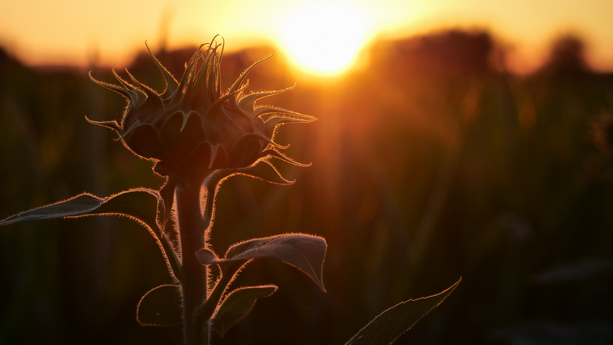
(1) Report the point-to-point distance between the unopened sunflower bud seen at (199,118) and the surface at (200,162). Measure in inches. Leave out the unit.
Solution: 0.7
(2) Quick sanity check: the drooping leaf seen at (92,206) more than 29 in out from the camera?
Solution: nope
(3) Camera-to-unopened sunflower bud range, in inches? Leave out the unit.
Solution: 12.1
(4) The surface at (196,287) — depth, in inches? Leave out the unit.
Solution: 12.3
